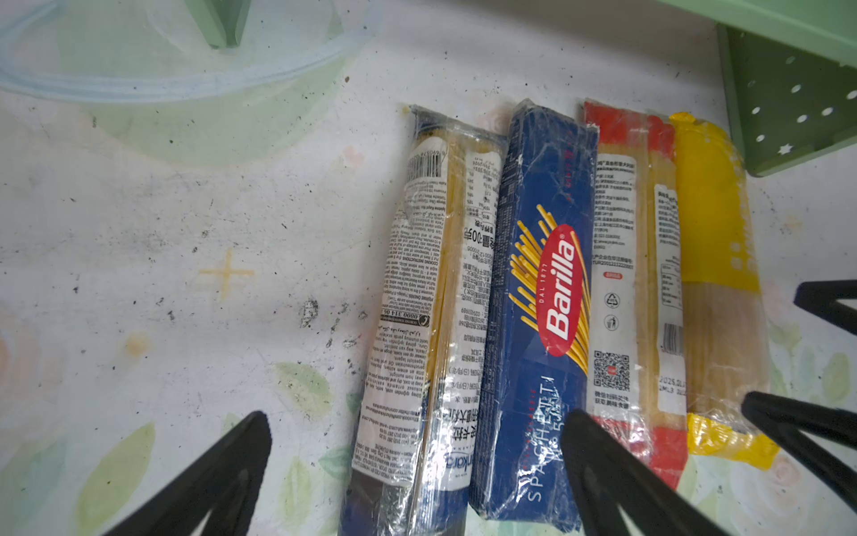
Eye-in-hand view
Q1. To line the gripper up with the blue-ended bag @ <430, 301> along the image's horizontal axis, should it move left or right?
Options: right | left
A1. right

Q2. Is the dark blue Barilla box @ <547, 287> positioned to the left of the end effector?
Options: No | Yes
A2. No

